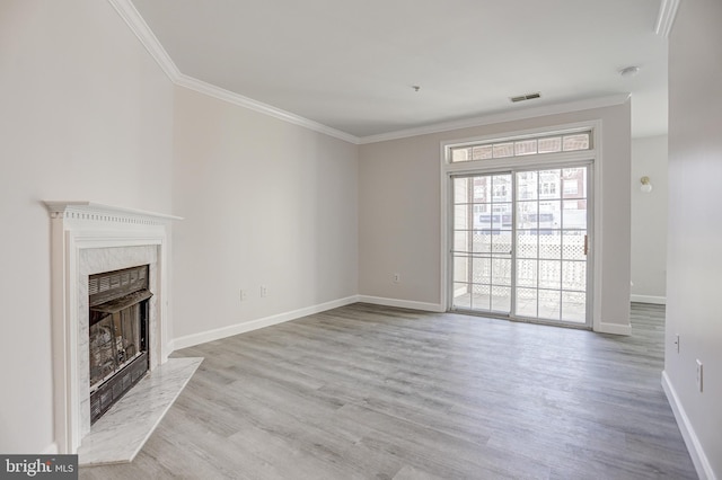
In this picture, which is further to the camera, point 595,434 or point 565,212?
point 565,212

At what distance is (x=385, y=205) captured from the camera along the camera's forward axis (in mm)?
5816

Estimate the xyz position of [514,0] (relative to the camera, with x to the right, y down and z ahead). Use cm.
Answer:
(105, -163, 239)

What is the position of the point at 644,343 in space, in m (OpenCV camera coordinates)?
(3.05, 1.11, 3.79)

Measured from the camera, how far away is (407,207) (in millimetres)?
5605

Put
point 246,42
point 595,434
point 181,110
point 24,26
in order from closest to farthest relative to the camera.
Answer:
point 24,26
point 595,434
point 246,42
point 181,110

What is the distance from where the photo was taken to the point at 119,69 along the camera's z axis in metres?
2.48

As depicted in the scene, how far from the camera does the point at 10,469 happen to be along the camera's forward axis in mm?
1521

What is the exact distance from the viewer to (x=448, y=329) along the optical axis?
433cm

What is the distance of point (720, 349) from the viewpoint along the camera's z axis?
59.4 inches

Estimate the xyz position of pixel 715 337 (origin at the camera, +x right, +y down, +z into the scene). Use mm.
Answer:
(1593, 438, 1583)

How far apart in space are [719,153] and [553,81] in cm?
254

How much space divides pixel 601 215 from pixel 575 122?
118 cm

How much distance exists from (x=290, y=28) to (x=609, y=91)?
11.6ft

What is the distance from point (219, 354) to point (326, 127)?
3492 millimetres

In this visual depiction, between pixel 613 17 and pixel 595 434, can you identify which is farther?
pixel 613 17

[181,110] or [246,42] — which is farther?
[181,110]

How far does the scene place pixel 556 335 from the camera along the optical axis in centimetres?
407

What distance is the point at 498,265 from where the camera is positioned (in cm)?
498

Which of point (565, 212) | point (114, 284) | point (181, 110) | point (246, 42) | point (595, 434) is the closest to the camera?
point (595, 434)

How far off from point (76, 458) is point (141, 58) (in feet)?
9.03

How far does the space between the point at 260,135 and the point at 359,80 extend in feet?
4.73

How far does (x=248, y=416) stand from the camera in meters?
2.30
